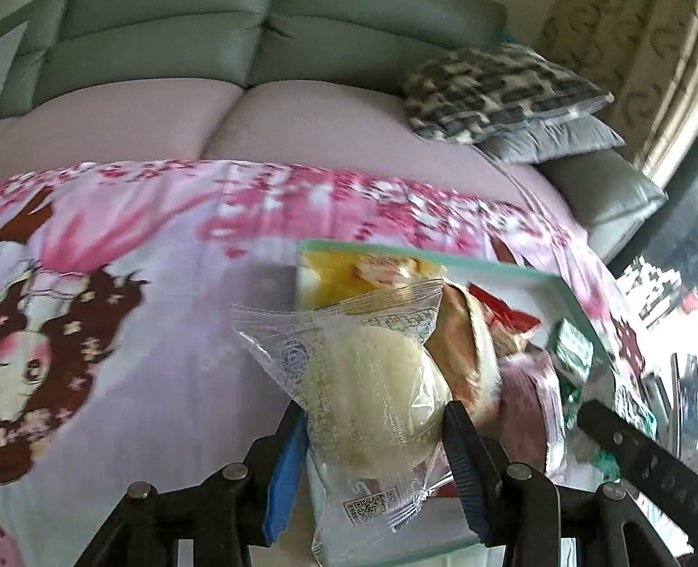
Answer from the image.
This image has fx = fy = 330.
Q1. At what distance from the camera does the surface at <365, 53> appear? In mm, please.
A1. Roughly 792 mm.

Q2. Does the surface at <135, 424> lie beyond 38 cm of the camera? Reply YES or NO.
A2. NO.

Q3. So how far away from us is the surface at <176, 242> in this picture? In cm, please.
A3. Roughly 26.7 cm.

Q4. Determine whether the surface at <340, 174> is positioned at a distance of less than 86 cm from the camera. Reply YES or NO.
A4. YES.

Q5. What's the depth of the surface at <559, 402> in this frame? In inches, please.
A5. Roughly 7.0 in.

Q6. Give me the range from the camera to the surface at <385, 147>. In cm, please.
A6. Roughly 50.3 cm.

